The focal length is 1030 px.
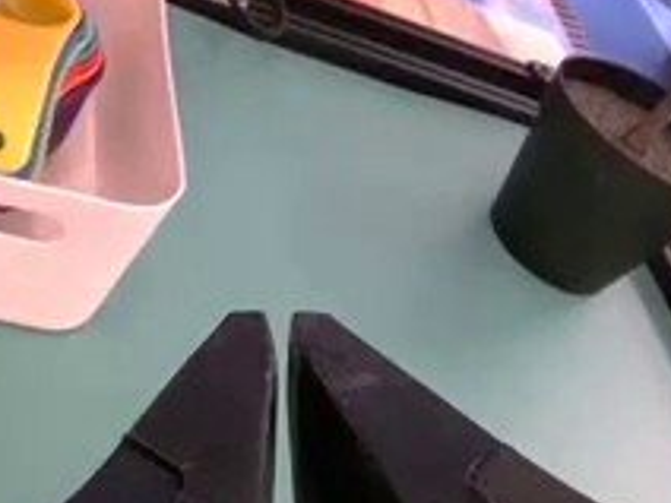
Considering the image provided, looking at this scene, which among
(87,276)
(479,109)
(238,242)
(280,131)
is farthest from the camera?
(479,109)

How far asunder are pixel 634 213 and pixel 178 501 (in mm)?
526

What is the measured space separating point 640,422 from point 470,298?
0.347 ft

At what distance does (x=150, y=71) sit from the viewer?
447mm

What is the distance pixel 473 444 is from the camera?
7.8 cm

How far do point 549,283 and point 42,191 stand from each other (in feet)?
1.131

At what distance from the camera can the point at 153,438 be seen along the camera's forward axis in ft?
0.249

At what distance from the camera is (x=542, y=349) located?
0.561 meters

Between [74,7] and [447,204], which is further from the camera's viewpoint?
[447,204]

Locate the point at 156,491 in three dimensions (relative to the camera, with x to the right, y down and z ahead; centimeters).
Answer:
(-1.2, 1.6, 6.8)

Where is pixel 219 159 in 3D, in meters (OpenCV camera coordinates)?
(-0.062, -0.048, 0.540)

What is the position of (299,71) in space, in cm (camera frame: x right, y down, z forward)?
(-2.4, -11.3, 64.4)

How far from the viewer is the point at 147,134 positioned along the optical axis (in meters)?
0.422

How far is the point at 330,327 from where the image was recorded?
0.103 meters

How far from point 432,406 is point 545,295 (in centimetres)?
52.7

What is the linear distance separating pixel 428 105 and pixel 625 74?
0.127m

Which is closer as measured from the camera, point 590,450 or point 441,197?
point 590,450

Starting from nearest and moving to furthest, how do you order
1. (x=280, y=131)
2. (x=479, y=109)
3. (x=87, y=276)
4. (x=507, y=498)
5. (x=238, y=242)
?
1. (x=507, y=498)
2. (x=87, y=276)
3. (x=238, y=242)
4. (x=280, y=131)
5. (x=479, y=109)

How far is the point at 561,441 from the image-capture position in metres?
0.517

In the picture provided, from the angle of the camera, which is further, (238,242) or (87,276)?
(238,242)

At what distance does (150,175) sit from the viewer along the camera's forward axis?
405 millimetres

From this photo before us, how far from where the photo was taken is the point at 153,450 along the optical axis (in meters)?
0.073

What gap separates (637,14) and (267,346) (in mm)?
3518
